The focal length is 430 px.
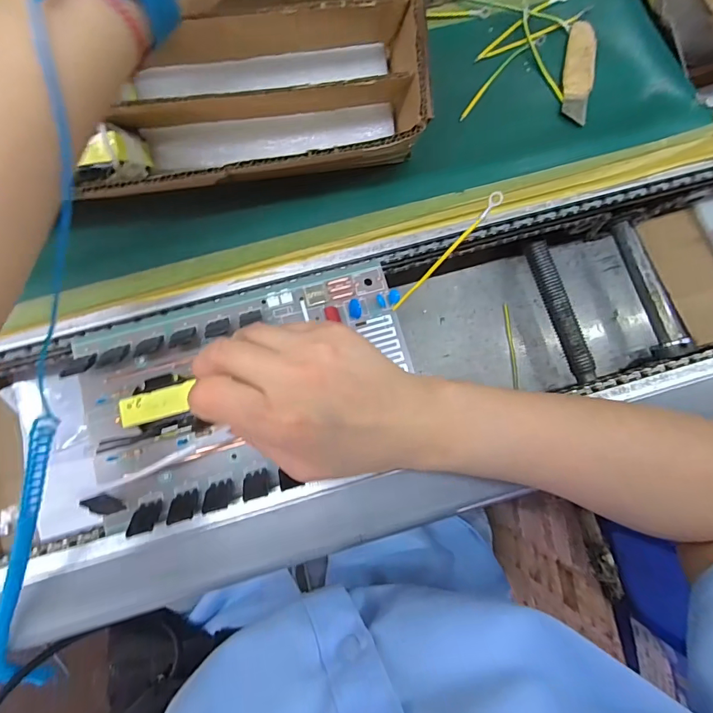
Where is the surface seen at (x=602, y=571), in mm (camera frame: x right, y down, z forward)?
(197, 173, 375)

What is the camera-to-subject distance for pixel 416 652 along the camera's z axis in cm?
23.7

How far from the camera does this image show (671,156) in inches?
13.30

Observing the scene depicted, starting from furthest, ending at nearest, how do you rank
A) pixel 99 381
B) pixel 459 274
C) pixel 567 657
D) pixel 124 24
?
pixel 459 274, pixel 99 381, pixel 567 657, pixel 124 24

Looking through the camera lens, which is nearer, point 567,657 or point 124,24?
point 124,24

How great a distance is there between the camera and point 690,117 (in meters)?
0.339

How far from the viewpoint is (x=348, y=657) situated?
23.5 cm

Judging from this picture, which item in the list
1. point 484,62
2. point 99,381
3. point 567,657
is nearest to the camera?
point 567,657

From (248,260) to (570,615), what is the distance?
2.361 ft

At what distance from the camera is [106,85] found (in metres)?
0.151

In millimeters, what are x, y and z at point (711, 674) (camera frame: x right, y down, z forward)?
(155, 139, 211)

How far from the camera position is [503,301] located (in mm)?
429

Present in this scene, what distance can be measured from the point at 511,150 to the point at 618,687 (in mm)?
323

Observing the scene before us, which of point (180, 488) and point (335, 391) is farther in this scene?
point (180, 488)

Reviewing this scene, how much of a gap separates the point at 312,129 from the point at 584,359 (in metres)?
0.295

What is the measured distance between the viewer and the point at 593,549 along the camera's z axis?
0.381 meters

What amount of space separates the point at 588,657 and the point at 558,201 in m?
0.281

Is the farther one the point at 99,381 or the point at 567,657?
the point at 99,381

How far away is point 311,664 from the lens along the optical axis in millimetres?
234

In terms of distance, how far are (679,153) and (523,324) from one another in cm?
17.4

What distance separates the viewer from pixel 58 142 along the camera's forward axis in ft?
0.459

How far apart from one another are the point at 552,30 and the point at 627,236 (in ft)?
0.626

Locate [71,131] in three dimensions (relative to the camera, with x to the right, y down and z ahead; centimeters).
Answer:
(-10.4, -8.2, 14.3)
